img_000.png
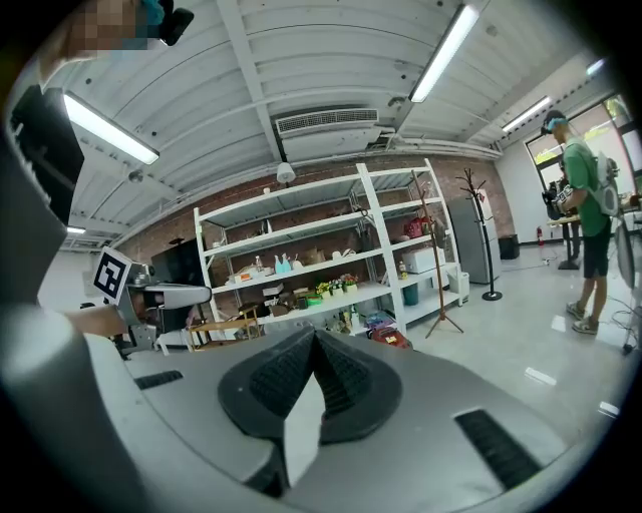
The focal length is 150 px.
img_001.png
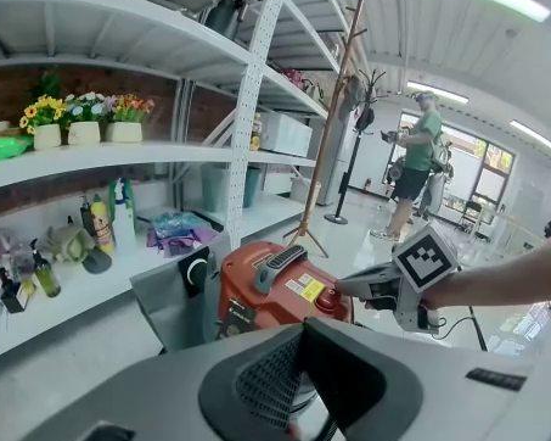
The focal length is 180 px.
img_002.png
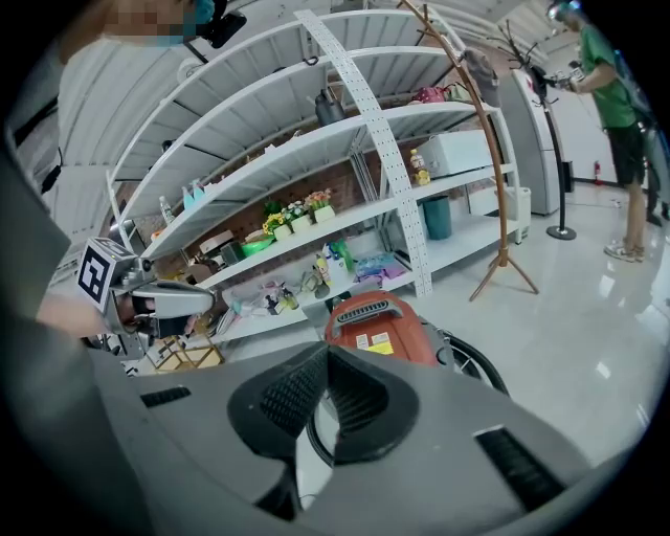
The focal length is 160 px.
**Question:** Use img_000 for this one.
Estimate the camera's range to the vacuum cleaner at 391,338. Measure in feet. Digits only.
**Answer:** 3.0

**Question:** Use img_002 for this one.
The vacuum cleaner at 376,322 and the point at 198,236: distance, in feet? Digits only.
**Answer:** 5.9

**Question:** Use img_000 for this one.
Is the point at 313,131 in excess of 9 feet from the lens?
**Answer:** no

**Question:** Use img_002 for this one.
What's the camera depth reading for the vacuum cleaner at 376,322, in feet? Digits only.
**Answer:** 1.0

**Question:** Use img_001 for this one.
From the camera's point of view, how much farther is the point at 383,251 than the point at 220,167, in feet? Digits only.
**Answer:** 0.9

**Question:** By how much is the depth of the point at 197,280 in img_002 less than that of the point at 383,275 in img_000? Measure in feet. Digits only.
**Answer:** 4.3

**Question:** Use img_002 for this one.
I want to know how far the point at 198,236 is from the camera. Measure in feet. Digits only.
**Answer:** 4.3

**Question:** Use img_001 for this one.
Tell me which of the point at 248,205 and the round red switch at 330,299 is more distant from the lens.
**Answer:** point at 248,205

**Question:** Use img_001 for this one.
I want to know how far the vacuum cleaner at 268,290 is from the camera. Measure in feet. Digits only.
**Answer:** 0.9

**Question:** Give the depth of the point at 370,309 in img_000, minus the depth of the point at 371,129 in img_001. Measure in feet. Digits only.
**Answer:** -6.9

